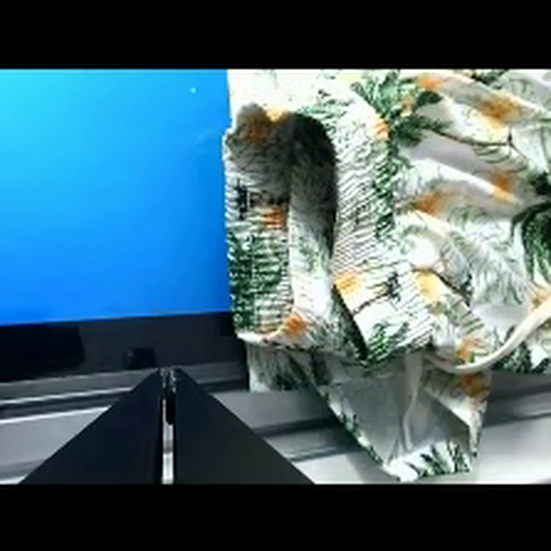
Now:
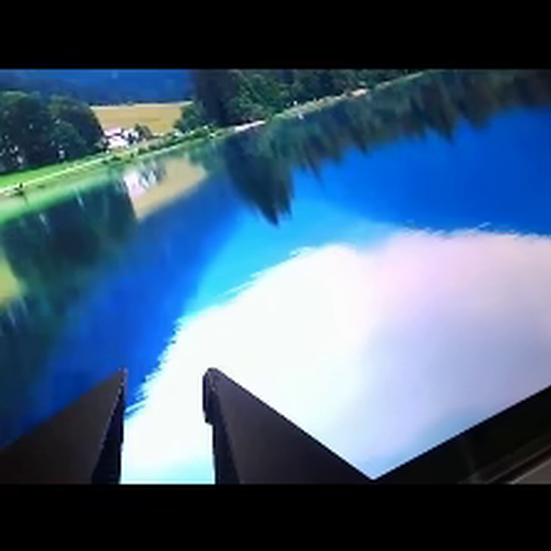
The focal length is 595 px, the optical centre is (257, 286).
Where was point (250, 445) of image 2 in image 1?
on the gripper
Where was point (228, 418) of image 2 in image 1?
on the gripper
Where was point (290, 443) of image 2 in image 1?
on the gripper
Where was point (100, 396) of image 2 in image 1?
on the gripper
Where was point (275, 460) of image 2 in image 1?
on the gripper
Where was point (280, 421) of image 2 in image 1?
on the gripper
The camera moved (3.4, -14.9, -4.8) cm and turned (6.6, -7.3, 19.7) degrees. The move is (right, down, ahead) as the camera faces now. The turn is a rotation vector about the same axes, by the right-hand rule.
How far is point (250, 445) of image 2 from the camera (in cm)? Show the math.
Match in image 1: it moves with the camera, so can't triangulate
Depth by eye: about 11.5 cm
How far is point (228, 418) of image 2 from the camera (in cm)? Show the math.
Match in image 1: it moves with the camera, so can't triangulate
Depth by eye: about 12.8 cm
